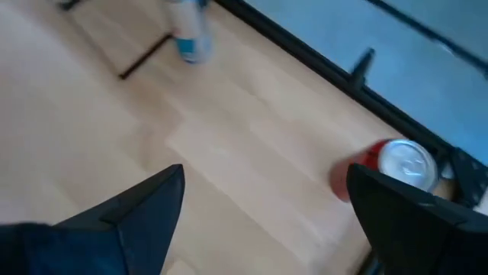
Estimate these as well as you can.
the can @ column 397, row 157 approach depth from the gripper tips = 12 centimeters
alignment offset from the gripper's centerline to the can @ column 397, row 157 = 14 centimeters right, then 5 centimeters down
